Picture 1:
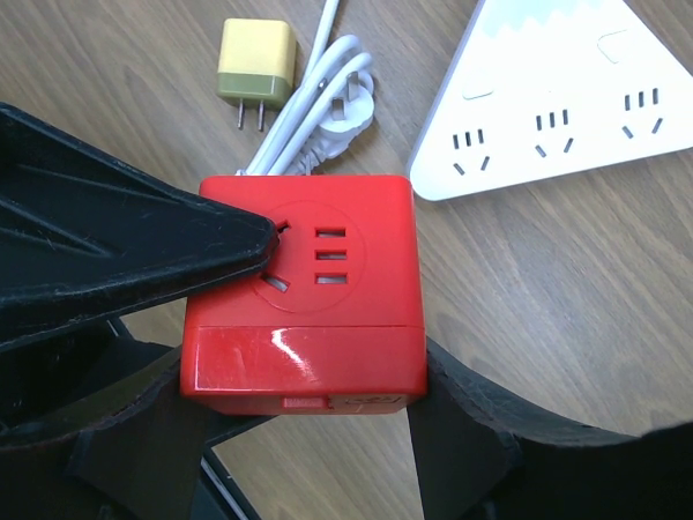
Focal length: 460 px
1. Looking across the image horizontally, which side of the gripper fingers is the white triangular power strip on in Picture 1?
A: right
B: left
A
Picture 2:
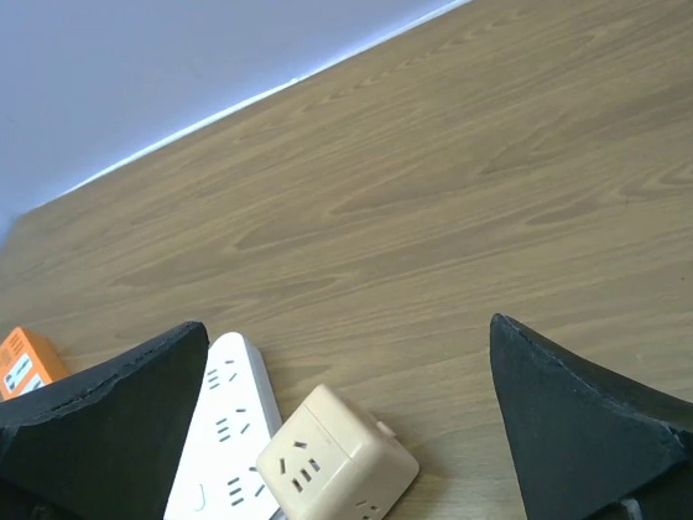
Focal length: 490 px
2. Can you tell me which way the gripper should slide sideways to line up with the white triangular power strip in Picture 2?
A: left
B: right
A
